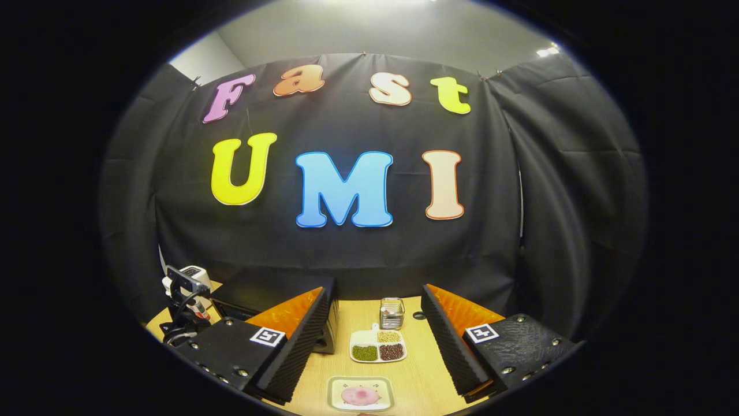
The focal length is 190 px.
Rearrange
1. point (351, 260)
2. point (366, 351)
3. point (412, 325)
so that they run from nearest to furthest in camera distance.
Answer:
point (366, 351) < point (412, 325) < point (351, 260)

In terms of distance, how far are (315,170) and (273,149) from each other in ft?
0.694

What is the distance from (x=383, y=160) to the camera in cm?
69.7

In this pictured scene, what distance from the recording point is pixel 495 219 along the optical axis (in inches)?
30.04

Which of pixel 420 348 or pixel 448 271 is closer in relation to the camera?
pixel 420 348

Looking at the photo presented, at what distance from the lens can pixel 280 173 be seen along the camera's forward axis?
2.116ft

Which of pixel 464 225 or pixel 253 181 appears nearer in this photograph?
pixel 253 181

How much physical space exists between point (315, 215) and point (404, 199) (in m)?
0.349

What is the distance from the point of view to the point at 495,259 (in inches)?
30.29

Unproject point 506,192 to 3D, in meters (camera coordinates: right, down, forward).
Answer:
(0.699, -0.119, 0.765)

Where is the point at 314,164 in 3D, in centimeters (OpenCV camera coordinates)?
(-21.4, -20.8, 66.2)

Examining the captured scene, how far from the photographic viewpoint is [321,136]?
66.7 cm

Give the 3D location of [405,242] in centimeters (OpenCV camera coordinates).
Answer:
(13.8, 13.8, 72.0)

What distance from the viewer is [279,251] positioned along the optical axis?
0.659 m

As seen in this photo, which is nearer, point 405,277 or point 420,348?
point 420,348

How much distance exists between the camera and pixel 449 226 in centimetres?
74.1

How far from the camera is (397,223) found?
714mm

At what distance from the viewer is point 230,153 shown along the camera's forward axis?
0.589 metres

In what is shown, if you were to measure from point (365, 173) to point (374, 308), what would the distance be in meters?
0.604

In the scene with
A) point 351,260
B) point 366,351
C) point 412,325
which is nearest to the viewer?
point 366,351

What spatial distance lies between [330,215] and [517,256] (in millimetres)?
1004

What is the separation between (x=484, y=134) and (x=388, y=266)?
2.942 ft

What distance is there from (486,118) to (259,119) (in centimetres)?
118.5
